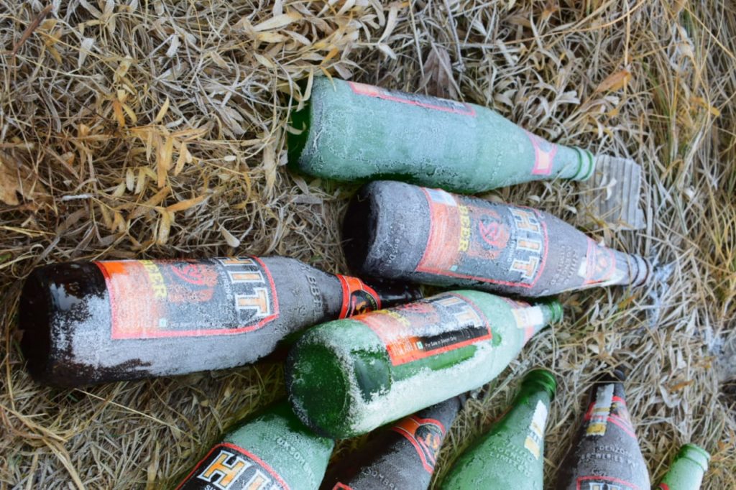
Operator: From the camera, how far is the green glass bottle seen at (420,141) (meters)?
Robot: 0.772 meters
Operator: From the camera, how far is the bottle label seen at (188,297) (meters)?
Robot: 0.659 meters
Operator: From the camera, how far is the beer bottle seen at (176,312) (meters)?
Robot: 0.650 meters
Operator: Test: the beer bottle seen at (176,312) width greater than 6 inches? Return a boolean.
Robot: False
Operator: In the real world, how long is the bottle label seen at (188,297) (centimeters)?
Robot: 11.4 centimeters
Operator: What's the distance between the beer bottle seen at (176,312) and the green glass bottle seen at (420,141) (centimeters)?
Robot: 24.7 centimeters
